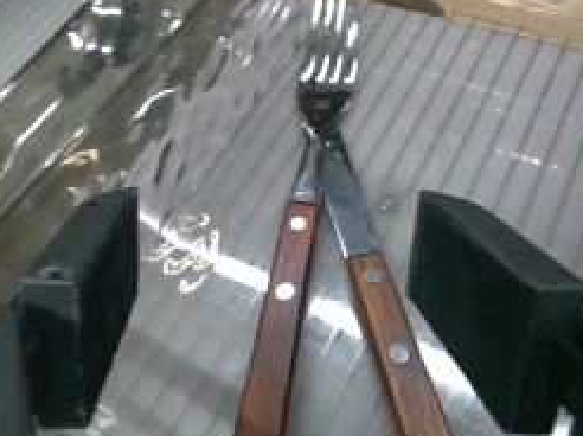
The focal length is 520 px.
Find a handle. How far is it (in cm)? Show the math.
Location: (261, 422)
Edges: (256, 334), (297, 343)
Apparent size = sqrt((297 - 256)**2 + (343 - 334)**2) = 42 px
True size ~ 1.4 cm
Depth = focal length * true size / apparent size = 520 * 1.4 / 42 = 17.3 cm
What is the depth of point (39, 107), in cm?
17.6
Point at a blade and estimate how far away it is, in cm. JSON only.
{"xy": [342, 193], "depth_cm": 20.3}
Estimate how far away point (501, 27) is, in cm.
24.4
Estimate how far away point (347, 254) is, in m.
0.19
